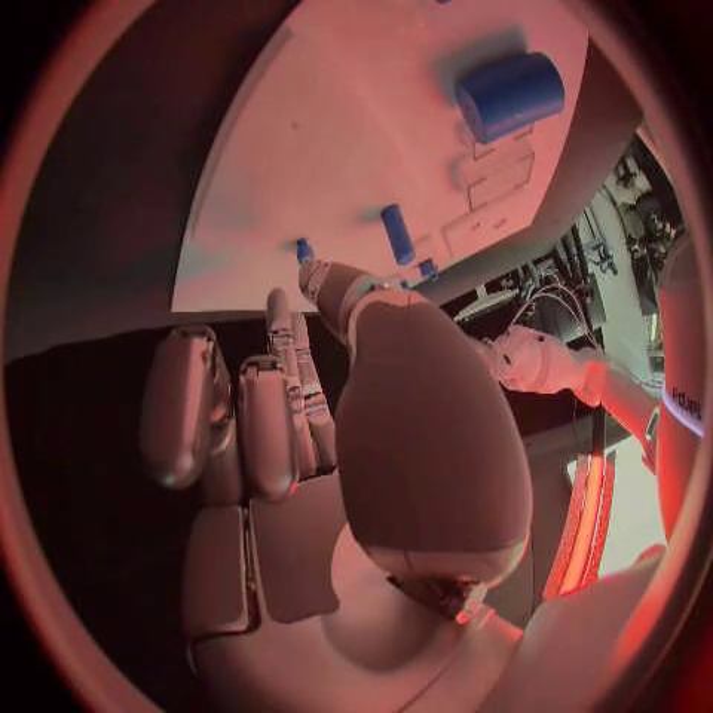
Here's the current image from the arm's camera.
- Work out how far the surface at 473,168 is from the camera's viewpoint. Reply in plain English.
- Roughly 11.2 centimeters from the viewpoint.
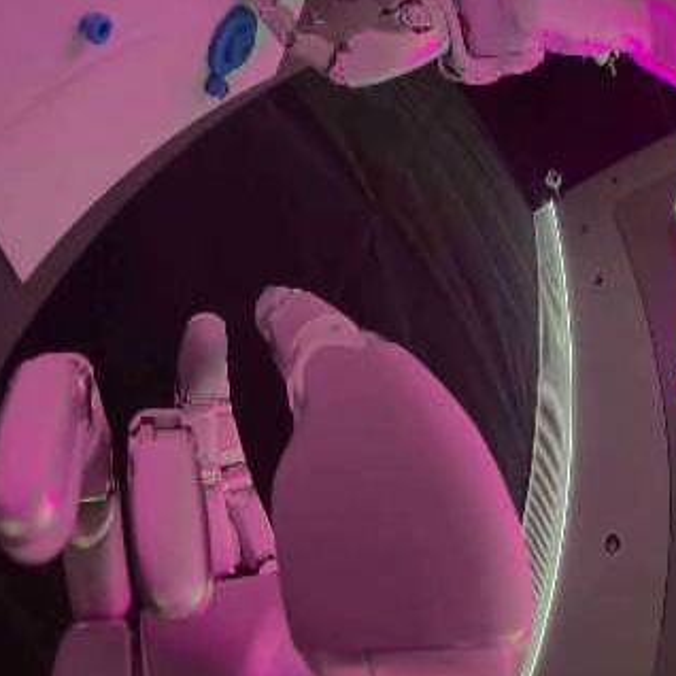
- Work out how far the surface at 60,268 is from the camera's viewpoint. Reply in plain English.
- Roughly 17.7 centimeters from the viewpoint.
